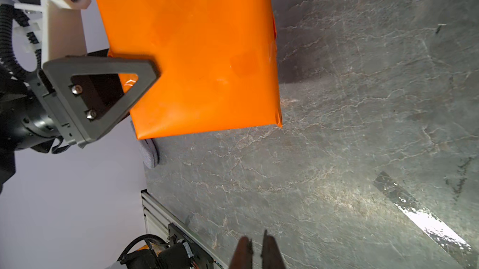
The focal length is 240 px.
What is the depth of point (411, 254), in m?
0.217
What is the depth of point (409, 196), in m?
0.212
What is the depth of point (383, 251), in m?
0.235
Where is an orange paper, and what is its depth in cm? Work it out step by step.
Location: (187, 14)
Edges: (109, 52), (275, 38)
Size in pixels = √((275 - 109)² + (52 - 38)²) = 167 px
Physical size ≈ 13.2 cm
Depth = focal length × physical size / size in pixels = 240 × 13.2 / 167 = 19.0 cm
